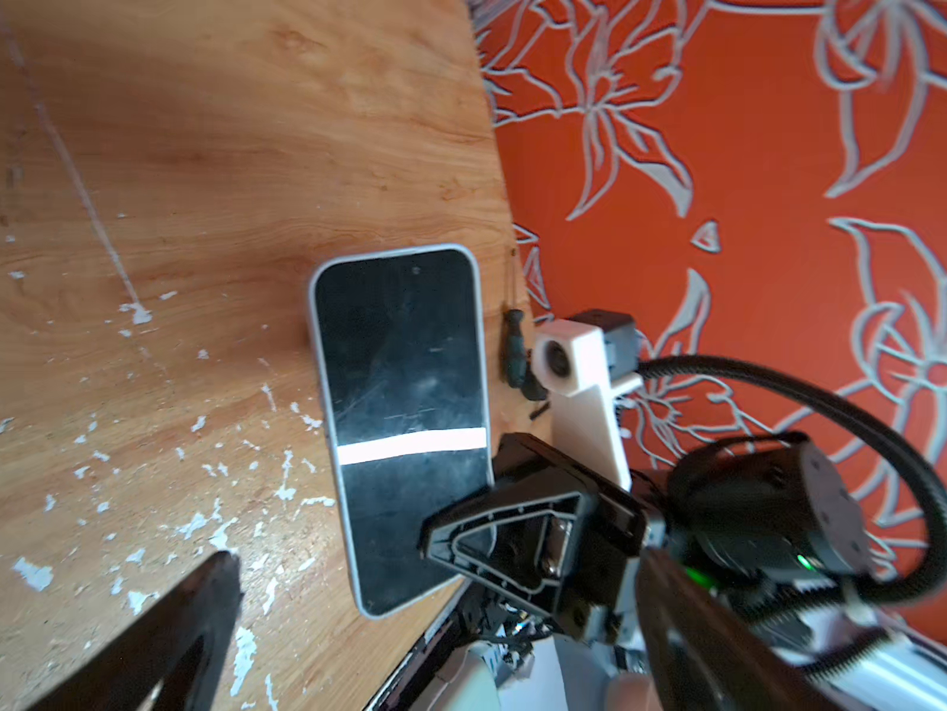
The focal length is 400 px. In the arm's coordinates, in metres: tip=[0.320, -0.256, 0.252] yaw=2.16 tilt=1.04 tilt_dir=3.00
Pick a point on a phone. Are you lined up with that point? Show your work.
Phone: pixel (396, 304)
Spot straight below the gripper: (135, 494)
Offset right in the picture ~ 0.028 m
Offset up in the picture ~ 0.078 m
Picture right, in the arm's axes = (cos(yaw), sin(yaw)) = (cos(2.16), sin(2.16)) = (-0.556, 0.831)
Picture up, in the arm's axes = (-sin(yaw), cos(yaw)) = (-0.831, -0.556)
Move = offset right * picture right + offset up * picture up = 0.028 * (-0.556, 0.831) + 0.078 * (-0.831, -0.556) = (-0.080, -0.020) m
Goal = tip + move = (0.320, -0.256) + (-0.080, -0.020) = (0.240, -0.276) m
Distance to move = sqrt((-0.080)**2 + (-0.020)**2) = 0.082 m
Lined up (within 0.02 m)? 0.082 >= 0.02, so no
